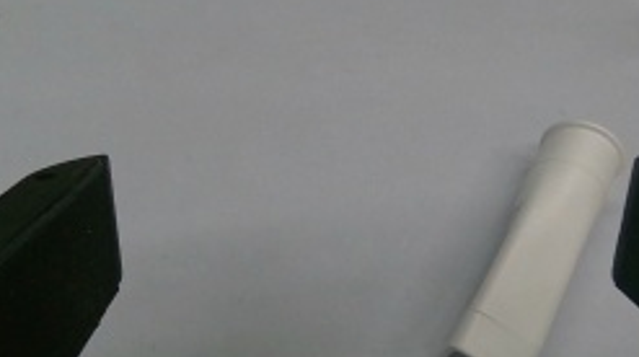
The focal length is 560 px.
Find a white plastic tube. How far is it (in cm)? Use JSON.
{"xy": [498, 342], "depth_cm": 14.0}
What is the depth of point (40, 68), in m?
0.208
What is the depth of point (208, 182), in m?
0.185
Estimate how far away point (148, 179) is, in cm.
18.3
